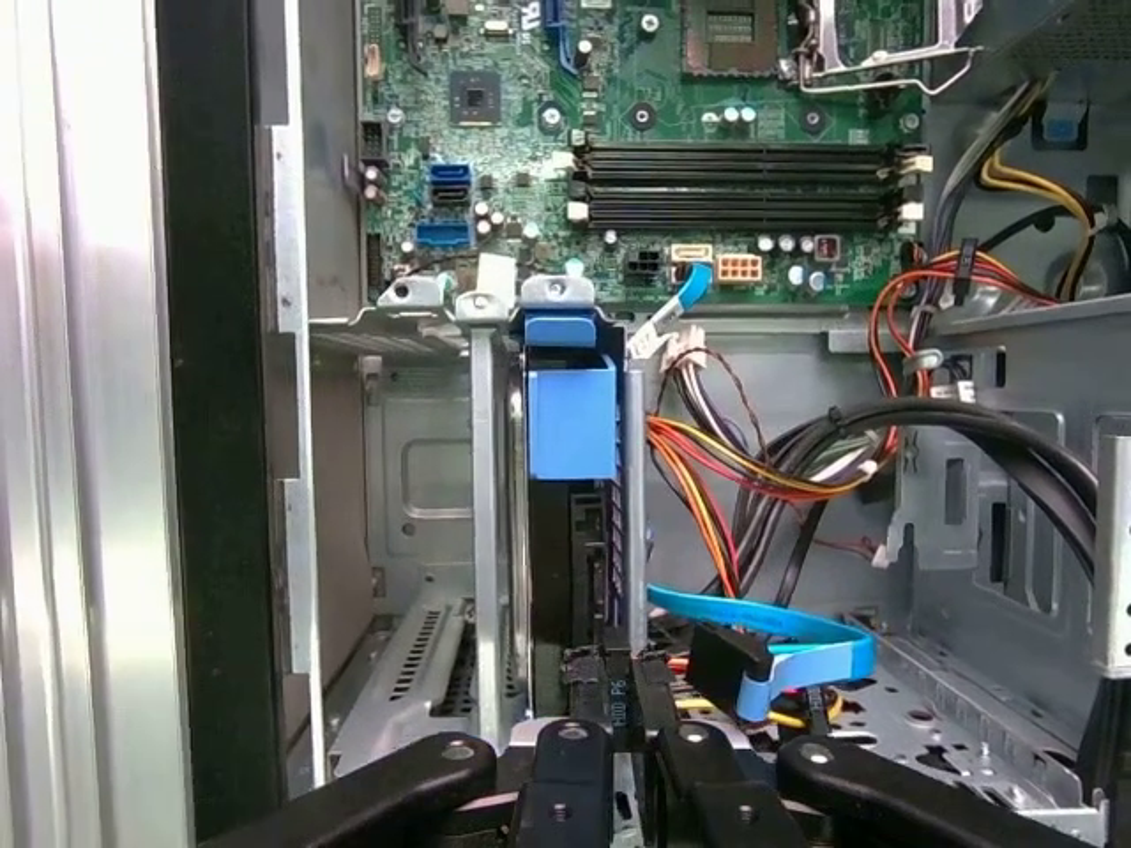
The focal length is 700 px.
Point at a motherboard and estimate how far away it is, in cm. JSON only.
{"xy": [619, 142], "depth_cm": 29.4}
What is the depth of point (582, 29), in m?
0.295
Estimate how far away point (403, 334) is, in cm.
21.1
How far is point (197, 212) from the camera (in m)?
0.142
